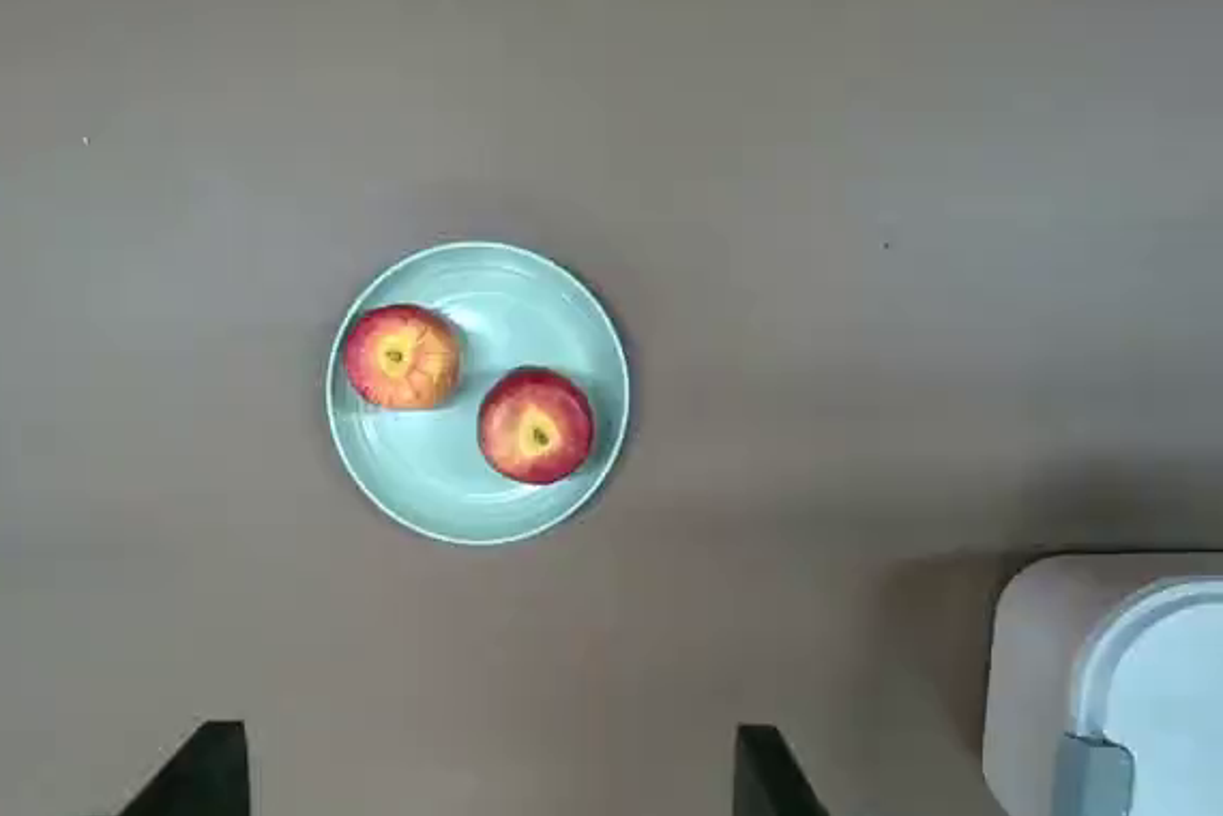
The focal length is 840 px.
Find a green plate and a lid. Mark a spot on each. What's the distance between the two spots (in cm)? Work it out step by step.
Green plate: at (520, 310), depth: about 55.8 cm
Lid: at (1140, 776), depth: about 44.9 cm
Offset across the image: about 43.6 cm
Depth offset = 55.8 - 44.9 = 10.9 cm
Total distance = sqrt(offset across the image^2 + depth offset^2) = sqrt(43.6^2 + 10.9^2) = 44.9 cm
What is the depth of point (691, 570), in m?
0.593
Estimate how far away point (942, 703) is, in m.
0.607
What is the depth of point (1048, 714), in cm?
49.0
